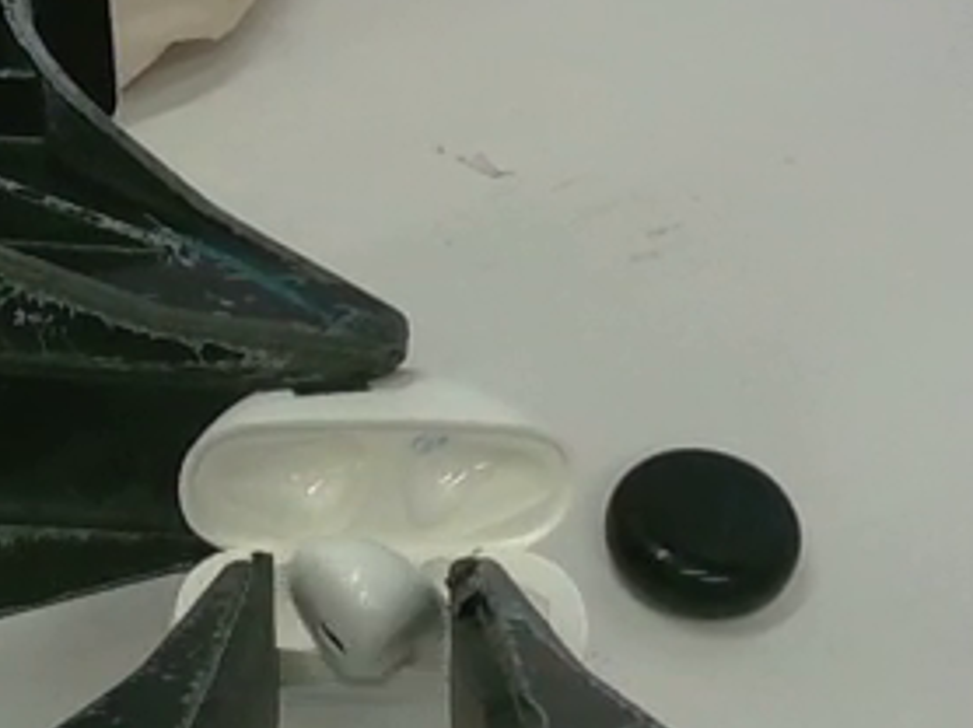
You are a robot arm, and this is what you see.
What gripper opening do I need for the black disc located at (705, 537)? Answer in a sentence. Width-wise, the black disc located at (705, 537) comes in at 0.048 m.
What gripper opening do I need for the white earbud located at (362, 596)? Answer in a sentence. To fit around the white earbud located at (362, 596), the fingers should spread 0.017 m.
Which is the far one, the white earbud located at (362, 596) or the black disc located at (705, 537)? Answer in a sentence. Between the white earbud located at (362, 596) and the black disc located at (705, 537), the object deeper in the scene is the black disc.
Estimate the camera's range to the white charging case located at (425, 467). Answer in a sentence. The white charging case located at (425, 467) sits 0.160 m from the camera.
